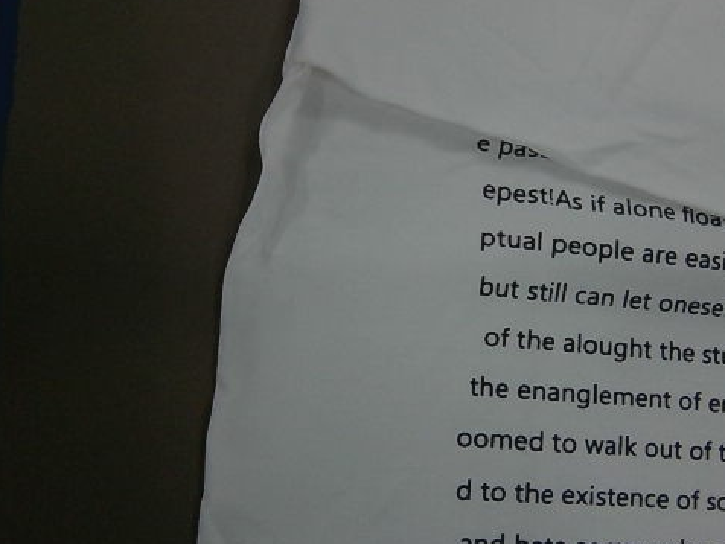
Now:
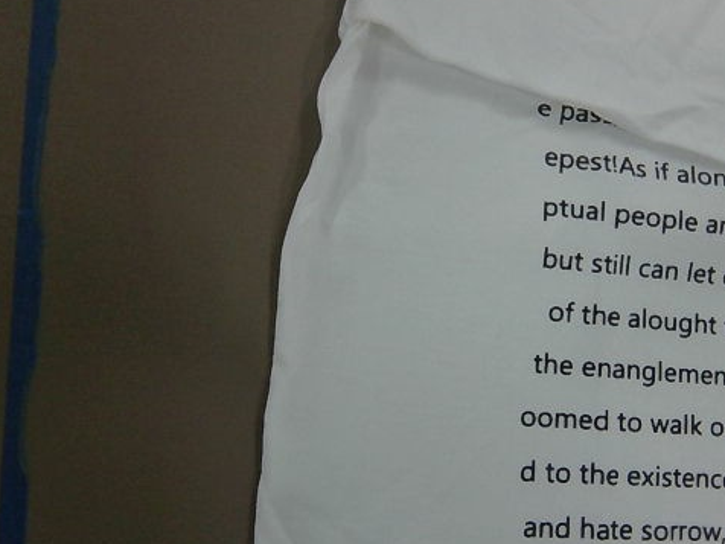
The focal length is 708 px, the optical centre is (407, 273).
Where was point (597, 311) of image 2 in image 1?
[532, 336]
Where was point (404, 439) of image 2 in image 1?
[341, 460]
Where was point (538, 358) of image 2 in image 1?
[474, 382]
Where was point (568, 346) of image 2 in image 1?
[504, 370]
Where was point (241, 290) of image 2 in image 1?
[187, 317]
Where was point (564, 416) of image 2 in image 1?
[499, 437]
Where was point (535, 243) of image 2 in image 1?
[472, 271]
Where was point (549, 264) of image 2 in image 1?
[485, 292]
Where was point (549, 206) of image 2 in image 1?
[486, 236]
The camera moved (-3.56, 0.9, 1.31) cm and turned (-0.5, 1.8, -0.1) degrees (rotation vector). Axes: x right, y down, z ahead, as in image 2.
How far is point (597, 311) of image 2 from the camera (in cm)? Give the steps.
Same point in image 1: (532, 336)
Lens distortion: small
With the camera's turn undone = (532, 336) rotated by (0.5, -1.8, 0.1) degrees = (509, 330)
Shift in x = 509 - 597 = -88 px
Pixels from centre = 509 - 407 = 102 px
Depth = (focal length · move right - pixels from centre · move ahead) / shift = (708 · (-3.56) - 102 · 1.31) / (-88) = (-2520.48 - 133.62) / (-88) = -2654.1 / (-88) = 30.2 cm
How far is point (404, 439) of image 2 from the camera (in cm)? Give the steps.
Same point in image 1: (341, 460)
Lens distortion: small
With the camera's turn undone = (341, 460) rotated by (0.5, -1.8, 0.1) degrees = (318, 454)
Shift in x = 318 - 404 = -86 px
Pixels from centre = 318 - 407 = -89 px
Depth = (focal length · move right - pixels from centre · move ahead) / shift = (708 · (-3.56) - (-89) · 1.31) / (-86) = (-2520.48 - (-116.59)) / (-86) = -2403.89 / (-86) = 28.0 cm
